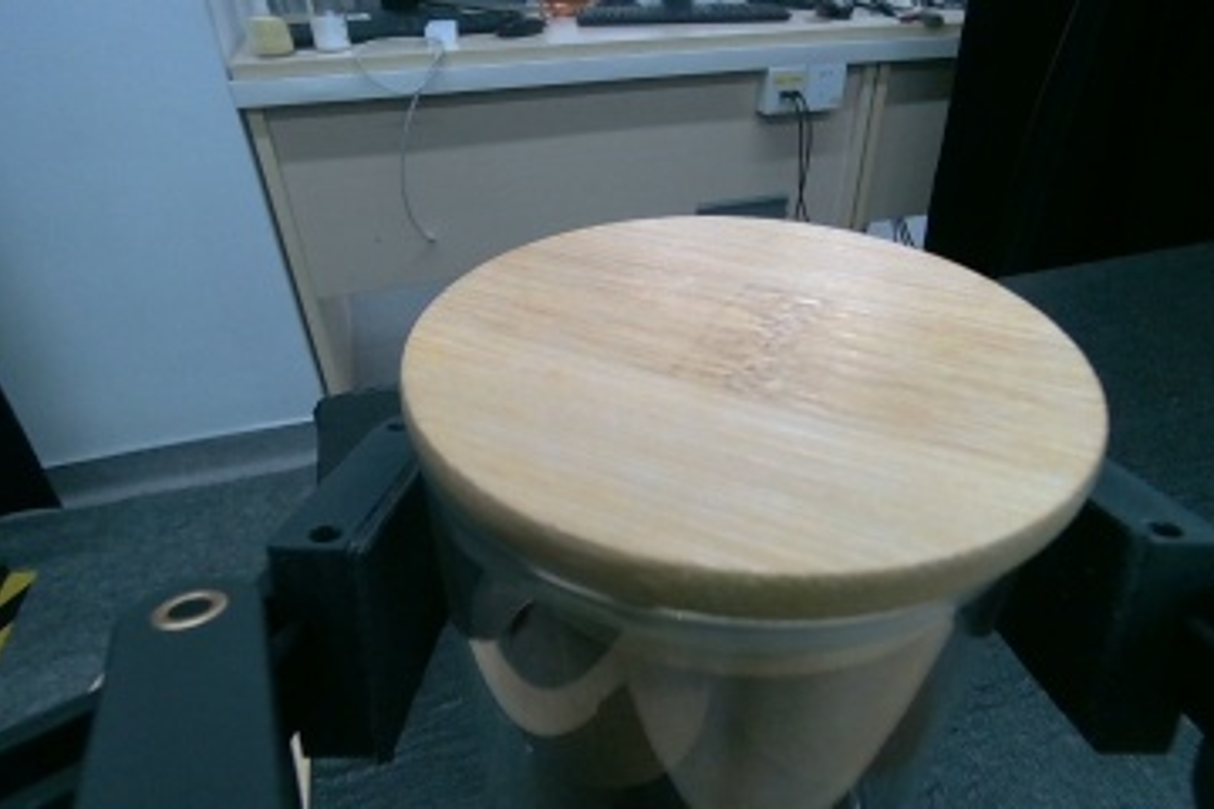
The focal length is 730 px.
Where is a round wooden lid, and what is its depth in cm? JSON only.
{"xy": [760, 419], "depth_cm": 6.7}
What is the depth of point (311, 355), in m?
1.414
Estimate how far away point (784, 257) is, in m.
0.094
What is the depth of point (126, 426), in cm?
136.2
